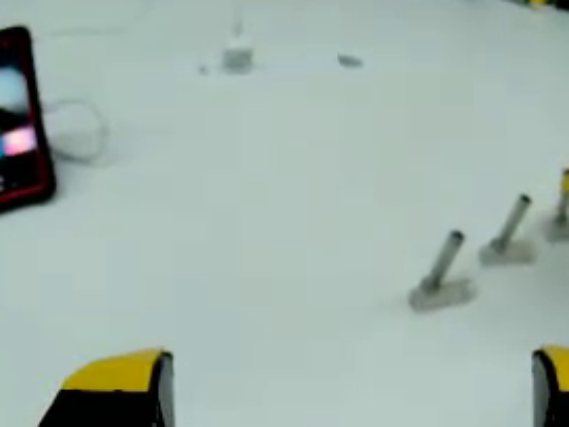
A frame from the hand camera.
(1) How far off is the spot at 96,209 from the spot at 528,163? (in centimetres) No need to be exact. Tell me briefly.
Solution: 46cm or so.
(2) What's the distance from my viewpoint to the spot at 251,267? (in centimetres) No need to be exact. Tell me briefly.
Solution: Approximately 32cm.
(3) Quick one: how much further out is the spot at 492,94 than the spot at 528,163? (in centimetres) No need to be exact. Tell me briefly.
Solution: 13cm farther.
(4) What distance is the spot at 1,46 from the camera at? (in centimetres) No need to be exact. Tell me briefly.
Solution: 30cm, roughly.
(5) What's the distance between the spot at 492,94 and the spot at 251,267? (in centimetres) No need to be exact. Tell me briefly.
Solution: 48cm
